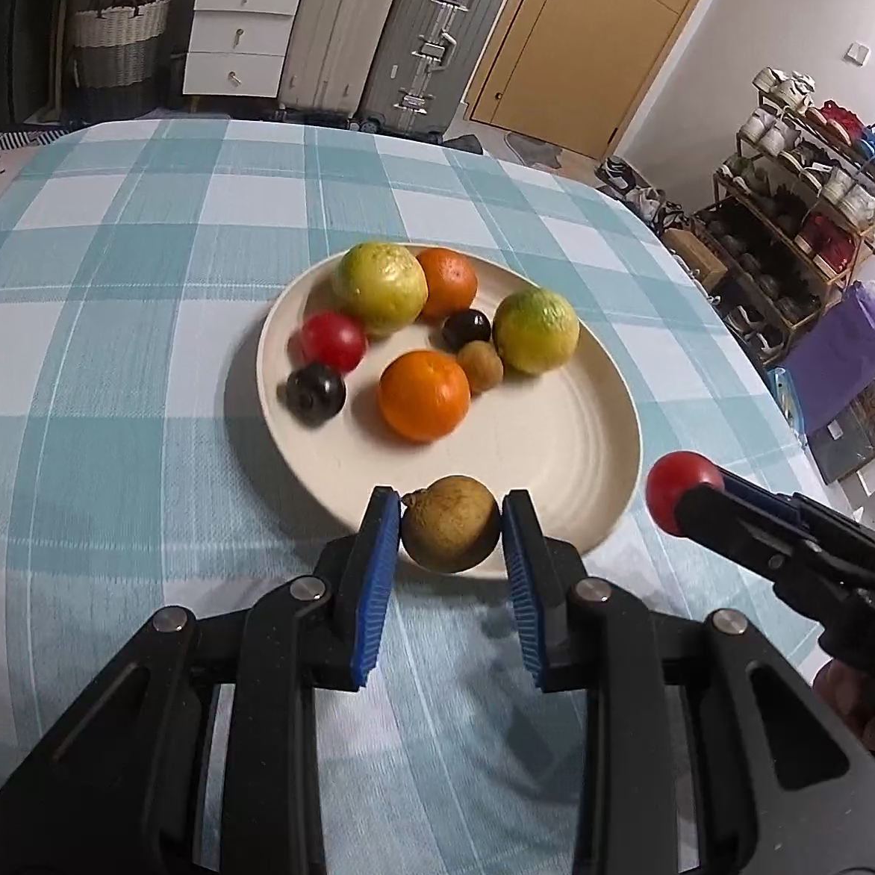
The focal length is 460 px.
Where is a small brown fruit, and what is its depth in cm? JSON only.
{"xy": [481, 365], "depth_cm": 22.7}
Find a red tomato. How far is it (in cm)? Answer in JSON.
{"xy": [331, 340], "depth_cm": 20.1}
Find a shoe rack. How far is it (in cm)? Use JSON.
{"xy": [814, 217], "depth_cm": 114.9}
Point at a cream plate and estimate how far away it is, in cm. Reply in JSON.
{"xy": [537, 437], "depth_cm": 24.0}
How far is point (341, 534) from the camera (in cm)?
17.5
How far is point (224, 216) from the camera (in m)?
0.271
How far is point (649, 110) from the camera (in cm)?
209.0
